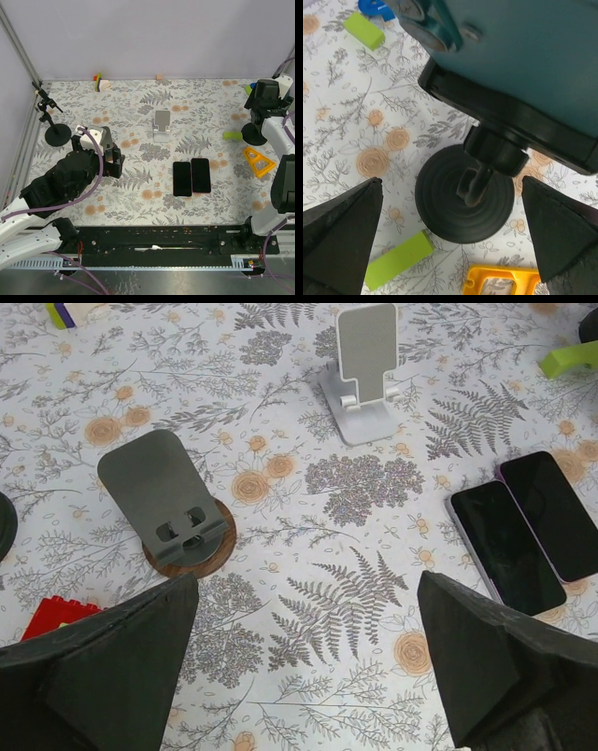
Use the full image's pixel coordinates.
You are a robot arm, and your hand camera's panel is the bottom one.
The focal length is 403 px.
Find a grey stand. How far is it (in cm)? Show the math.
Location: (171, 504)
Edges: (133, 528), (205, 485)
Size in pixels = √((205 - 133)² + (528 - 485)²) = 84 px
Real size ≈ 6.8 cm
Distance from the camera = focal length · real size / size in pixels = 403 · 6.8 / 84 = 32.6 cm
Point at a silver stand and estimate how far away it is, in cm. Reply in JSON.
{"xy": [365, 377], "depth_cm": 41.6}
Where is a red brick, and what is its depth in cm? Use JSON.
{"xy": [54, 615], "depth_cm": 34.6}
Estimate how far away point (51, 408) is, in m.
0.458
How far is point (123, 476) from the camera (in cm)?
31.1
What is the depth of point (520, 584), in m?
0.401
